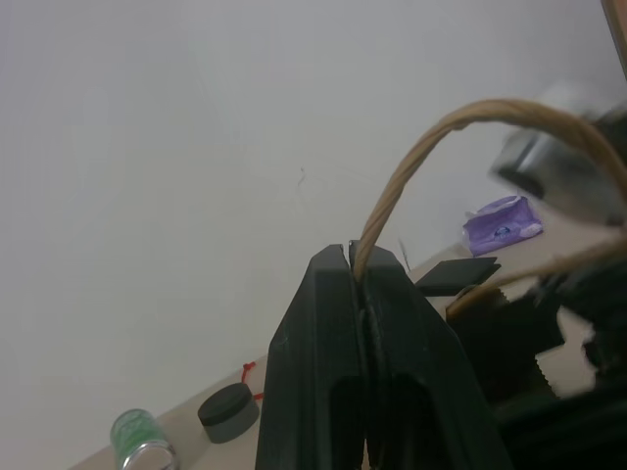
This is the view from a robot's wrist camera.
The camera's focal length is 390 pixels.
Q: What depth does the camera see pixel (349, 275) at? (in cm)
A: Roughly 7.5 cm
Q: Looking at this photo, is pixel (547, 238) farther from the camera than pixel (626, 55)? Yes or no?
A: No
Q: When you look at this photo, can you tell me which of the two, pixel (537, 110) or pixel (465, 55), is positioned farther away from the camera that took it?
A: Pixel (465, 55)
Q: Work out how far pixel (519, 70) is from the camera's viewpoint. (in cm)
A: Roughly 86.3 cm
Q: Need depth of pixel (414, 54) from the camera. (in cm)
A: Roughly 79.3 cm
Q: How far is pixel (349, 275) from pixel (626, 55)? (in cm)
A: Roughly 129.8 cm
